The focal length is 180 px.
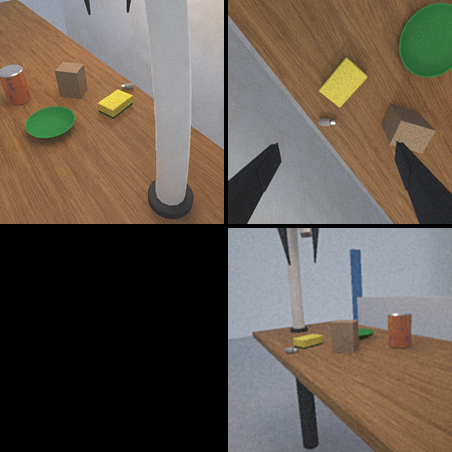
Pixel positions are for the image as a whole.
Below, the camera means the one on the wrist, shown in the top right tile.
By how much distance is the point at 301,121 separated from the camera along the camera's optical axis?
110.7cm

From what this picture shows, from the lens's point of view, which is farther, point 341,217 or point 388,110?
point 341,217

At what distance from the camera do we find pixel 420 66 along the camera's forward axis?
1.207ft

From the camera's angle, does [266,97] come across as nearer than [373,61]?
No

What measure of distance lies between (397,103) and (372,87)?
7.3cm

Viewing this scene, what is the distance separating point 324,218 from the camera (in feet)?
2.673

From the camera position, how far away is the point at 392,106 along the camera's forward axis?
397mm

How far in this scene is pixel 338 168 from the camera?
1.217 meters

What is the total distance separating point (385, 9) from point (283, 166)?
27.02 inches

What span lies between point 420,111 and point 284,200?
579 mm

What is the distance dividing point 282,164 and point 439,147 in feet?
1.989

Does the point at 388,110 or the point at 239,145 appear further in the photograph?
the point at 239,145

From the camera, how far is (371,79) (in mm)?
393

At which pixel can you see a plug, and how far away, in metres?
(327, 122), 0.418 metres

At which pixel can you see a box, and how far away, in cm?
[407,128], 33.2 cm

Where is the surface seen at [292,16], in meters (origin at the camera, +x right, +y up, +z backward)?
(-0.094, 0.189, -0.350)

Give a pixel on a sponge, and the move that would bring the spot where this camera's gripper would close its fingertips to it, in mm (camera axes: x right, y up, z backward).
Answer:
(343, 82), offset (9, 91, -236)

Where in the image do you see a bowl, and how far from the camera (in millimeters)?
[434,40], 352 millimeters

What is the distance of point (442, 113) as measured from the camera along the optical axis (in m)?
0.420

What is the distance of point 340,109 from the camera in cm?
42.4

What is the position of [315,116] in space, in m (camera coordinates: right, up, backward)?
(-0.059, -0.010, -0.433)
